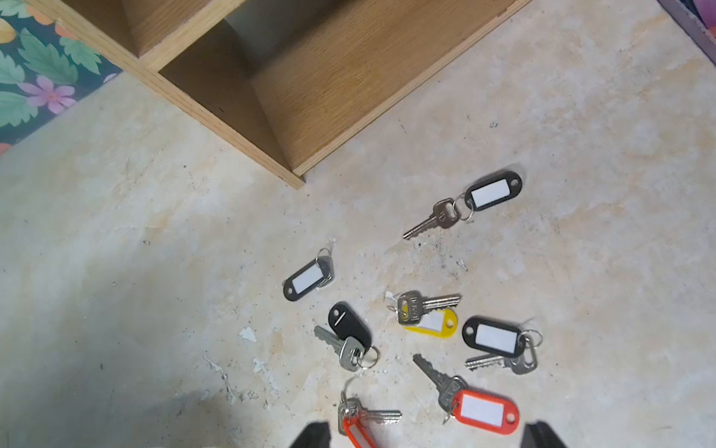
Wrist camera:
- The spot at pixel (441, 140) vs the spot at pixel (12, 414), which is nearer the lens?
- The spot at pixel (441, 140)
- The spot at pixel (690, 384) vs the spot at pixel (280, 112), which is nearer the lens?
- The spot at pixel (690, 384)
- The spot at pixel (339, 71) vs the spot at pixel (653, 58), which is nearer the lens?
- The spot at pixel (653, 58)
- Tell me how far into the scene the spot at pixel (635, 269) sits, measured from the camera.
- 24 centimetres
